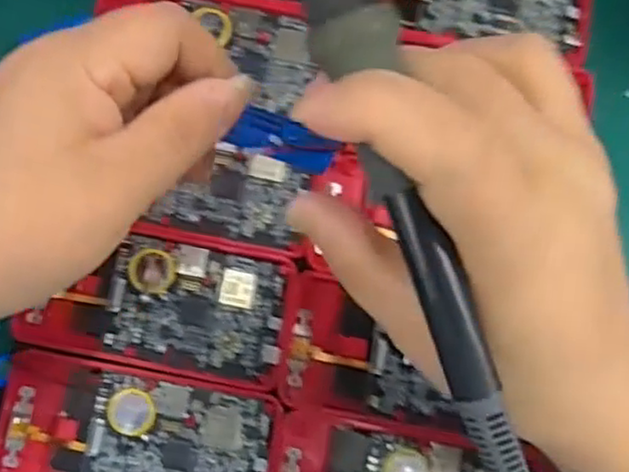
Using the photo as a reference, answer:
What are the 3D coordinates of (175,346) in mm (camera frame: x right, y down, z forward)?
(-65, 51, 306)

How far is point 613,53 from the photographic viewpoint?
0.391 metres

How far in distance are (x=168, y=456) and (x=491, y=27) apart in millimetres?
260

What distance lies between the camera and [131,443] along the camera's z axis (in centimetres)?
29.1

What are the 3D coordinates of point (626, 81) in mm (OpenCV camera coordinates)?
(160, -81, 388)

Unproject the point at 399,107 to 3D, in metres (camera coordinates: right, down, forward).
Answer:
(0.018, -0.029, 0.160)

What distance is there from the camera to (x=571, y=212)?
183 mm

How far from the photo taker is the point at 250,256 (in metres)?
0.320

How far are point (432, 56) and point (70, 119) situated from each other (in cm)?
9.9

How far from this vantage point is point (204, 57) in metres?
0.211

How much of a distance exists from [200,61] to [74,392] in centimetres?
17.2

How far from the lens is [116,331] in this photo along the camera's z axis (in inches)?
11.84

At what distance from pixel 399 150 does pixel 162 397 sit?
7.29 inches

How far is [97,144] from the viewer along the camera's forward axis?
0.183 m

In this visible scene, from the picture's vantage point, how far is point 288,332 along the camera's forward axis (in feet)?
1.033

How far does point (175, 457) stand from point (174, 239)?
3.86 inches

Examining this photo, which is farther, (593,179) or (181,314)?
(181,314)

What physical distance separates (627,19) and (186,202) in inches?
10.11

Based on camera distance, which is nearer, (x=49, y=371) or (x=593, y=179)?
(x=593, y=179)

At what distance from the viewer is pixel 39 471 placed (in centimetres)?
29.0
